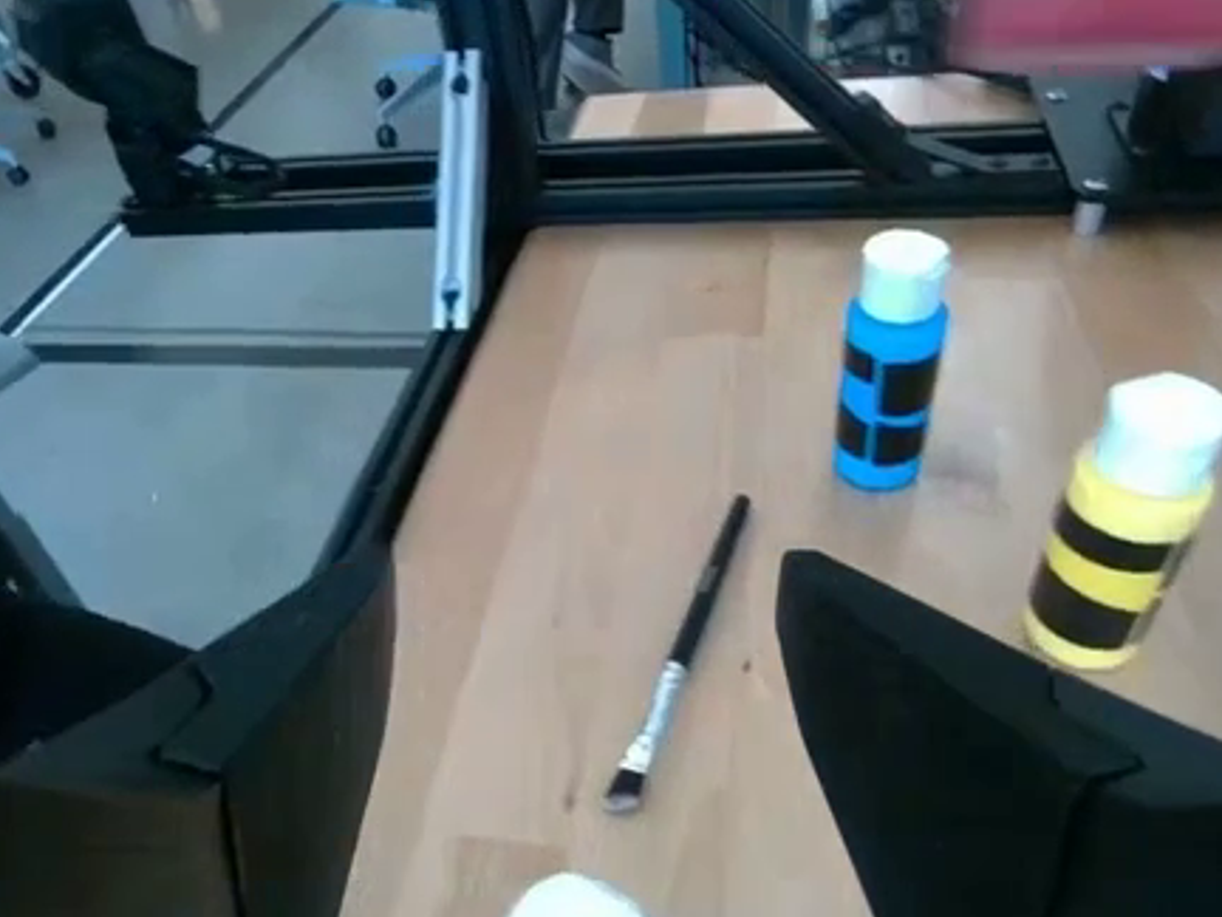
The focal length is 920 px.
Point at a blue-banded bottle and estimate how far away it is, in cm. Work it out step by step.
Location: (886, 363)
Edge pixels: (844, 356), (939, 364)
Apparent span = sqrt((939 - 844)**2 + (364 - 356)**2) = 95 px
True span ~ 3.2 cm
Distance = focal length * true span / apparent span = 920 * 3.2 / 95 = 31.0 cm
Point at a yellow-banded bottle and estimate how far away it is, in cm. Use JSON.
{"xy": [1124, 522], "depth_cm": 24.7}
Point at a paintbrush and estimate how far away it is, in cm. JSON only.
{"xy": [680, 658], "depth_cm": 31.2}
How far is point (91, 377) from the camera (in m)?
2.016
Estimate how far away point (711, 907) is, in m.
0.257
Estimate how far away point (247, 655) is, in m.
0.076
